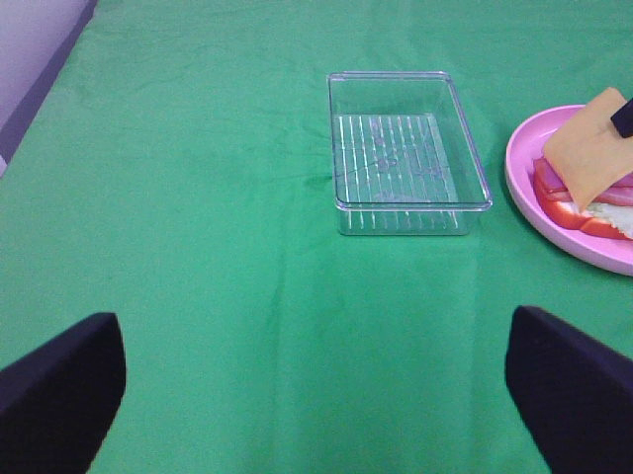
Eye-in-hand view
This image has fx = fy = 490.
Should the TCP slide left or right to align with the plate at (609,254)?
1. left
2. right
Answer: 2.
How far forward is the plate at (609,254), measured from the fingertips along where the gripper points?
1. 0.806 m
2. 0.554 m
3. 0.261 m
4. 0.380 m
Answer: 3.
